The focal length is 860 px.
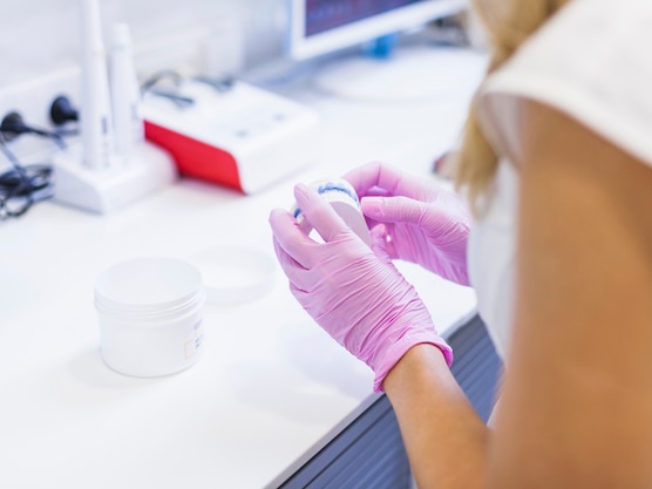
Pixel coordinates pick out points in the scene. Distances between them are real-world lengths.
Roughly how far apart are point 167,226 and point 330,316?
15.3 inches

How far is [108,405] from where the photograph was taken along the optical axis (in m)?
0.84

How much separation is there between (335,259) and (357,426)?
0.18 m

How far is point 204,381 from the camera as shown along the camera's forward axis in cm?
88

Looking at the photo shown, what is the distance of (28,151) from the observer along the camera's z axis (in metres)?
1.31

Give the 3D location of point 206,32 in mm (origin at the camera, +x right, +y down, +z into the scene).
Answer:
(-218, -389, 1576)

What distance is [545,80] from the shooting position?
0.50m

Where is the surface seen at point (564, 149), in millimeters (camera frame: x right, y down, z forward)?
(138, -55, 497)

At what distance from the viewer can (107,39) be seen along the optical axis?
4.60 ft

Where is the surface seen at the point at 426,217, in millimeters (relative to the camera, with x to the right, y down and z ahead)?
(116, -31, 995)

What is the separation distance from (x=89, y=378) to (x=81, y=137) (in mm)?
477

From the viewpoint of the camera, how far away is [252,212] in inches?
48.9

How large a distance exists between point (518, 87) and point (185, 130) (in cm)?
85

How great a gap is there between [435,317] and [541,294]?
48cm

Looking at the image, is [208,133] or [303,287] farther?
[208,133]

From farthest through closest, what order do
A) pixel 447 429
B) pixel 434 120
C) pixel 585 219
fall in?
1. pixel 434 120
2. pixel 447 429
3. pixel 585 219

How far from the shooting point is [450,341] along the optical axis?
1032mm

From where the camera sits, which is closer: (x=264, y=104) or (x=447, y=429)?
(x=447, y=429)

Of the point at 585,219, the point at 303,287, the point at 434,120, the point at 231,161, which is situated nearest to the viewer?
the point at 585,219

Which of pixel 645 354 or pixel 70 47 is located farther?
pixel 70 47

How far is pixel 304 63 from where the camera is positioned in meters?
1.82

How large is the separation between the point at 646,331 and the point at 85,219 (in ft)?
2.87

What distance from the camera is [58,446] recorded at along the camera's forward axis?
2.56 feet
